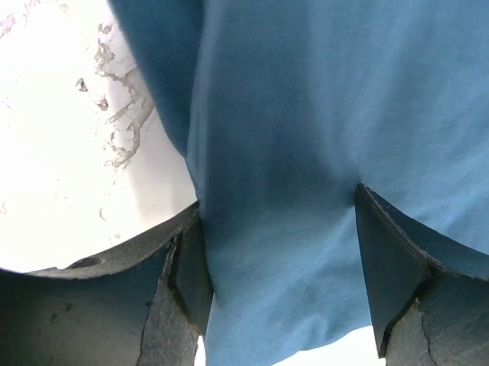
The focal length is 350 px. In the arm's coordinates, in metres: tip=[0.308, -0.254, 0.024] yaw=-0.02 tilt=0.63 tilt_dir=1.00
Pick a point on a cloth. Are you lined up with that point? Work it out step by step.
Cloth: at (400, 65)
Spot straight below the gripper: (288, 196)
Offset right in the picture ≈ 0.044 m
Offset up in the picture ≈ 0.054 m
Picture right, in the arm's axes = (cos(yaw), sin(yaw)) = (cos(-0.02), sin(-0.02)) = (1.000, -0.020)
Picture up, in the arm's axes = (-sin(yaw), cos(yaw)) = (0.020, 1.000)
Move = offset right × picture right + offset up × picture up = 0.044 × (1.000, -0.020) + 0.054 × (0.020, 1.000) = (0.045, 0.053) m
New position = tip + move = (0.308, -0.254) + (0.045, 0.053) = (0.353, -0.201) m
Length of the move = √(0.045² + 0.053²) = 0.070 m
Lined up (within 0.02 m)? 0.070 ≥ 0.02, so no
